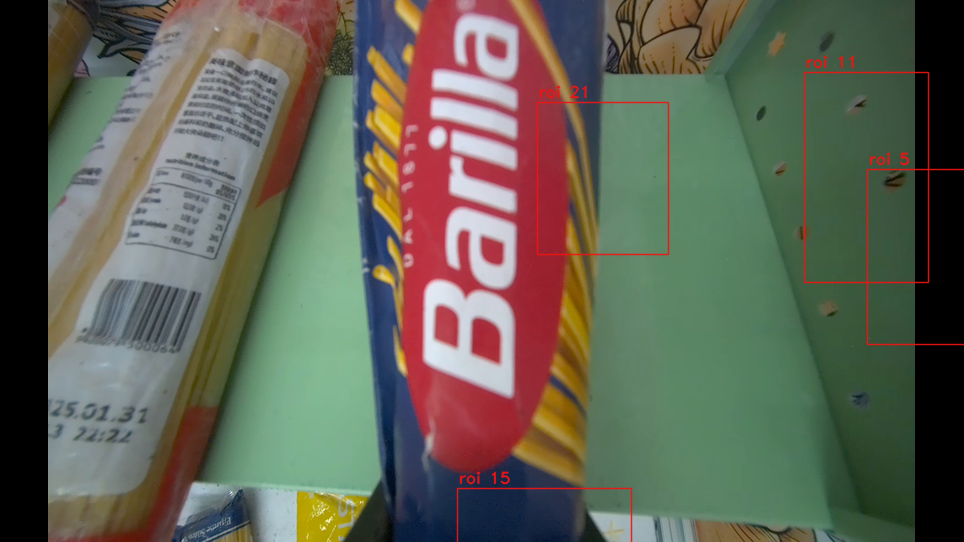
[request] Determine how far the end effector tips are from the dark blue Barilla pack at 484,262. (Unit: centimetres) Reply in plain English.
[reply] approx 6.7 cm
